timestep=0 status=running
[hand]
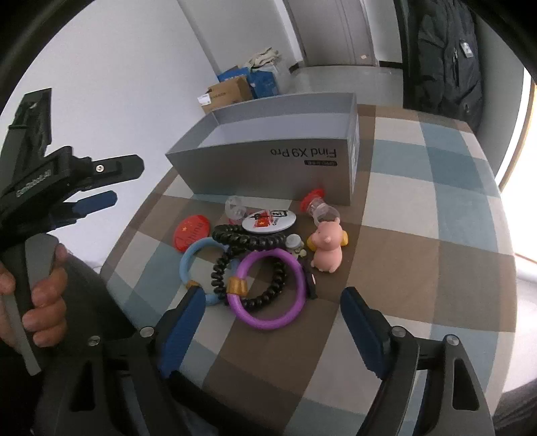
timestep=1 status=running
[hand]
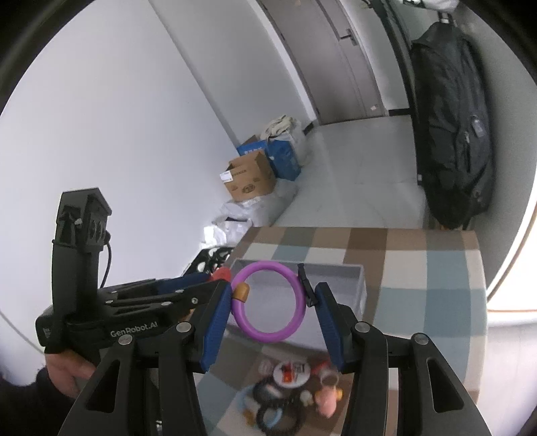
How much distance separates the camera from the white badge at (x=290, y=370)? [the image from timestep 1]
I'd say 19.5 centimeters.
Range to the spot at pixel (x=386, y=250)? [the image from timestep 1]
Its depth is about 26.6 centimeters.
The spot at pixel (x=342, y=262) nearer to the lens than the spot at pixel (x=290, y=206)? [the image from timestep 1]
yep
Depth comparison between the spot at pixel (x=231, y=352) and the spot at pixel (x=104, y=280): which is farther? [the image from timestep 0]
The spot at pixel (x=104, y=280) is the farther one.
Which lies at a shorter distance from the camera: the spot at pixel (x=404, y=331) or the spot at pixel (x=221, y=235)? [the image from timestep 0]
Looks like the spot at pixel (x=404, y=331).
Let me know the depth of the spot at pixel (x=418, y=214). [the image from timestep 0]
13.2 centimeters.
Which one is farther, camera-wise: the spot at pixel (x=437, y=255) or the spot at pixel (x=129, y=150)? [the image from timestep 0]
The spot at pixel (x=129, y=150).
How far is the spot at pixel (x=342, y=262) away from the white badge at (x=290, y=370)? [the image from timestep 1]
About 16.8 centimeters apart.
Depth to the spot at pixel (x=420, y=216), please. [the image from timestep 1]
Roughly 75.3 centimeters from the viewpoint.
